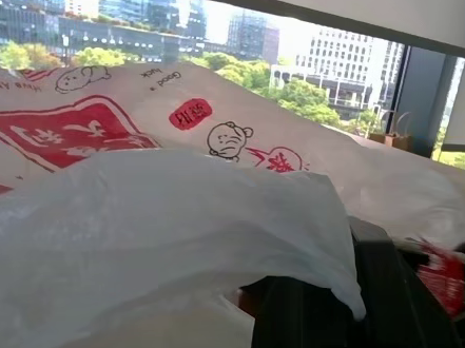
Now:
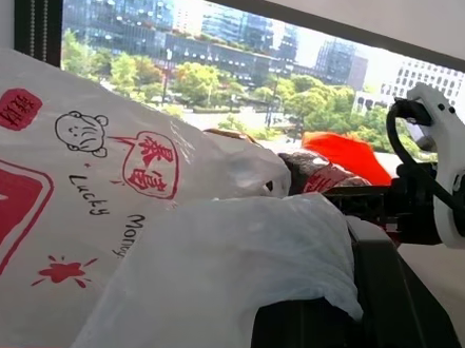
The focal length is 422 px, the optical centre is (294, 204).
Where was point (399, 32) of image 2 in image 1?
[304, 0]
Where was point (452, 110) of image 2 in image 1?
moved
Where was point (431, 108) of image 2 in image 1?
moved
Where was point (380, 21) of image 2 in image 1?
out of view
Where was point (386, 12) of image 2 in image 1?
out of view
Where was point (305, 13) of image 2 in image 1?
out of view
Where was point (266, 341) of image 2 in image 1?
on the gripper
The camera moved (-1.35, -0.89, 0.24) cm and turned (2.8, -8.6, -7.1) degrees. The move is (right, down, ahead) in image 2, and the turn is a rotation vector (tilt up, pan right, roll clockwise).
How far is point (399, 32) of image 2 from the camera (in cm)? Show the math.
Same point in image 1: (304, 0)
Lens distortion: small
Without the rotation = (304, 0) rotated by (-2.8, 8.6, 7.1) degrees = (391, 28)
Disparity in x = 391 − 399 = -8 px, too small to triangulate
Depth by eye ≈ 77.2 cm
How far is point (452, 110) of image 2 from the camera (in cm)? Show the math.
Same point in image 1: it moved, so can't triangulate
Depth by eye ≈ 28.6 cm
